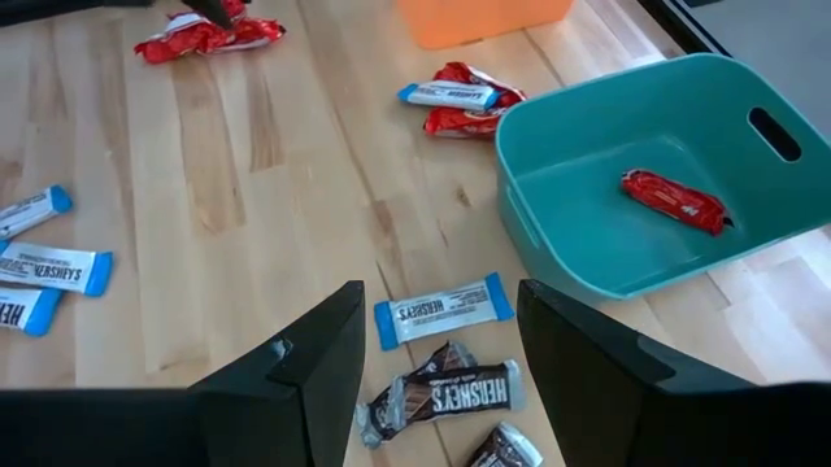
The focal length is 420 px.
Seen from the wrist camera, if the gripper carried a box over to the red candy bar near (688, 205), which way would the gripper move, right or left?
A. left
B. right
B

If this photo were printed on thin paper and held up to a light, would the red candy bar look to the right or left of the red-wrapped candy near (191, 34) when seen from the front?
A. left
B. right
B

Which side should I shove the teal basket near (684, 118) from, right or left, so it slides out of the frame across the more distant side edge?
A. right
B. left
A

If one sentence says the red-wrapped candy near (191, 34) is not left of centre and another says the red-wrapped candy near (191, 34) is not right of centre, which sentence is wrong, the second or the first?
A. the second
B. the first
B

